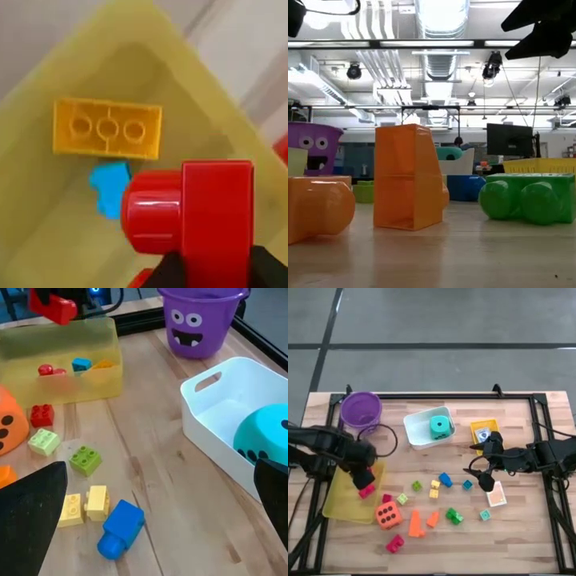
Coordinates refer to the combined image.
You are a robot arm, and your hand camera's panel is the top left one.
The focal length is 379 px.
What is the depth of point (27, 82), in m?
0.243
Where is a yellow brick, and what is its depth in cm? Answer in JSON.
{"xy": [109, 128], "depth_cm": 23.3}
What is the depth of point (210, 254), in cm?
10.0
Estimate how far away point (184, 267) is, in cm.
9.6
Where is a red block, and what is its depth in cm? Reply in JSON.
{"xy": [199, 243], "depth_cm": 10.1}
